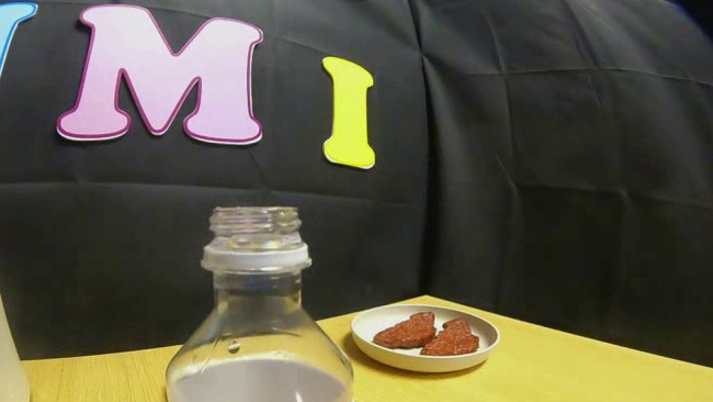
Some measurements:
Looking through the camera, the bottle near column 259, row 394 is about 0.08 m away.
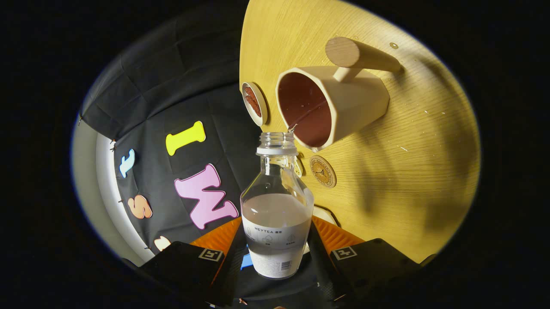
Looking through the camera, the point at column 178, row 178 is about 0.65 m away.
